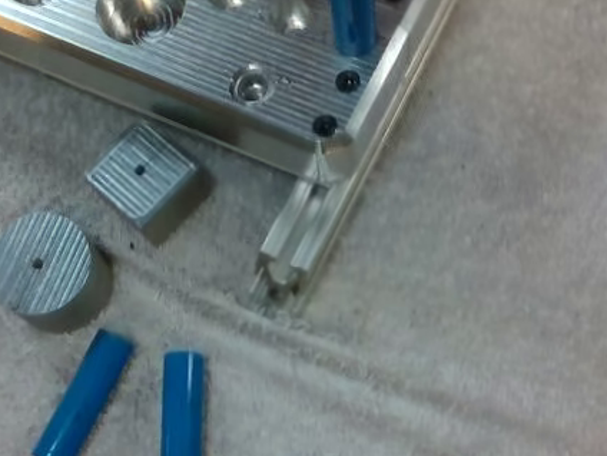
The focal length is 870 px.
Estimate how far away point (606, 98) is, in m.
0.413
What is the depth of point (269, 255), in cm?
38.9
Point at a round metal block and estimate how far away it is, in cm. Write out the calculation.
Pixel: (47, 274)
Edges: (6, 231), (92, 318)
Size in the image = √((92 − 6)² + (318 − 231)²) = 122 px
True size ≈ 5.4 cm
Distance from the camera = focal length × true size ÷ size in the image = 870 × 5.4 ÷ 122 = 38.5 cm
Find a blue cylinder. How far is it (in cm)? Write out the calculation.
Pixel: (108, 356)
Edges: (67, 390), (102, 409)
Size in the image = √((102 − 67)² + (409 − 390)²) = 40 px
True size ≈ 1.8 cm
Distance from the camera = focal length × true size ÷ size in the image = 870 × 1.8 ÷ 40 = 39.1 cm
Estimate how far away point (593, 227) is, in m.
0.398
